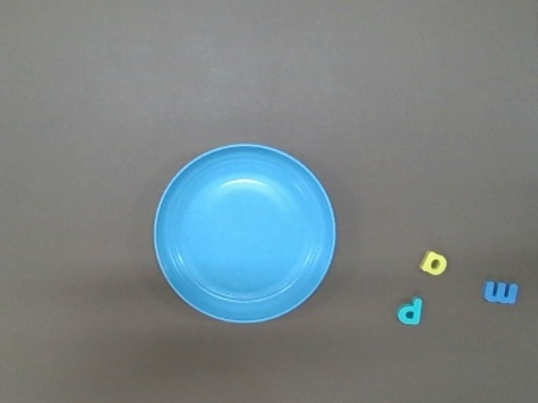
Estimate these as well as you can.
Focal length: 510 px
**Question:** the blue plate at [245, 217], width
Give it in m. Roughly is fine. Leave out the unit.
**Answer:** 0.19

